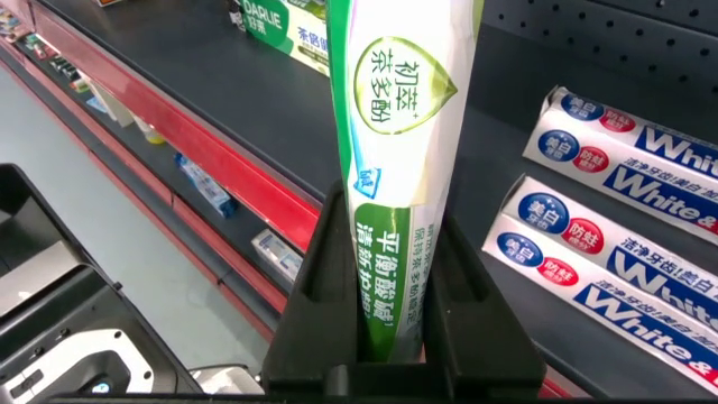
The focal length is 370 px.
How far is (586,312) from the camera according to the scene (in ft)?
0.700

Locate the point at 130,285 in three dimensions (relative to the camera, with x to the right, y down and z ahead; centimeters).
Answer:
(-86.1, 31.5, 138.1)

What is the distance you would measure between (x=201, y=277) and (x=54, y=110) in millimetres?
1166

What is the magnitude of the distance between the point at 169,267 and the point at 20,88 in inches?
60.56

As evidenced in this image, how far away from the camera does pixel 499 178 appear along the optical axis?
282 mm

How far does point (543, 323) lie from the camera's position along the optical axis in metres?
0.215

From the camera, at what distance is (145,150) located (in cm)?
97.8

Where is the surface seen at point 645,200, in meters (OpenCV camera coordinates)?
(0.194, -0.002, 0.245)

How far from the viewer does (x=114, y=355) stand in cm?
38.1

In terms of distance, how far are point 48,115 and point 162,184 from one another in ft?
4.940

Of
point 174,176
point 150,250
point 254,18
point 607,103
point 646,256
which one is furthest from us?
point 150,250

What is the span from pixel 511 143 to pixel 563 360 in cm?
17.0

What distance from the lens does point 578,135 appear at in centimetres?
24.5

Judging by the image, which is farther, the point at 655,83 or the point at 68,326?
the point at 68,326

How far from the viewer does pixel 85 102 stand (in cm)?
111.5

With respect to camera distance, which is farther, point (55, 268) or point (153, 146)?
point (153, 146)

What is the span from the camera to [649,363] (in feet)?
0.649

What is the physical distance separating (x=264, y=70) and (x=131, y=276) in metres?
1.355

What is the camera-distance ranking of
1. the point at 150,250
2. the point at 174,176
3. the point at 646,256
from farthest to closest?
the point at 150,250
the point at 174,176
the point at 646,256

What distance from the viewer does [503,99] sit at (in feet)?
1.104

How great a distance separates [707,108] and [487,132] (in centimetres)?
18.9

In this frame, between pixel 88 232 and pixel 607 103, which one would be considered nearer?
pixel 607 103

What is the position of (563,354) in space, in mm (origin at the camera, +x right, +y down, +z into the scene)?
(116, 85, 205)
